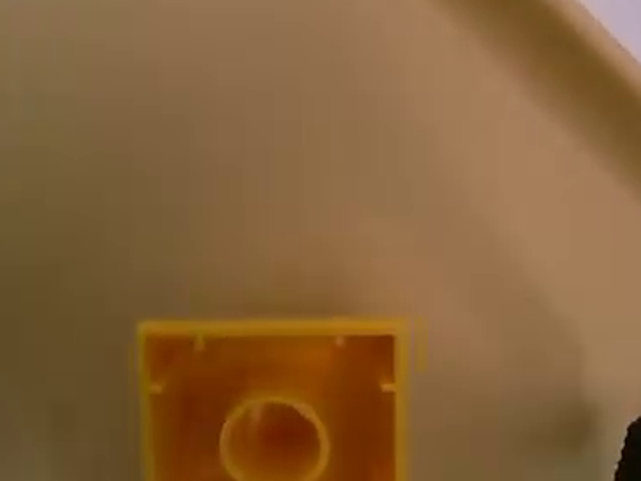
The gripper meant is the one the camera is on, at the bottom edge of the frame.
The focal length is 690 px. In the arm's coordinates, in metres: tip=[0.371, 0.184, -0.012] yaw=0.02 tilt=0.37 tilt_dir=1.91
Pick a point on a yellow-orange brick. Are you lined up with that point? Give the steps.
Yellow-orange brick: at (274, 469)
Spot straight below the gripper: (292, 459)
Offset right in the image: about -0.001 m
Offset up in the image: about 0.001 m
Image right, in the arm's axes = (cos(yaw), sin(yaw)) = (cos(0.02), sin(0.02)) = (1.000, 0.020)
Image up, in the arm's axes = (-sin(yaw), cos(yaw)) = (-0.020, 1.000)
Move = offset right * image right + offset up * image up = -0.001 * (1.000, 0.020) + 0.001 * (-0.020, 1.000) = (-0.001, 0.001) m
Goal = tip + move = (0.371, 0.184) + (-0.001, 0.001) = (0.370, 0.185) m
Distance to move = sqrt((-0.001)^2 + 0.001^2) = 0.001 m
Lined up (within 0.02 m)? 0.001 < 0.02, so yes
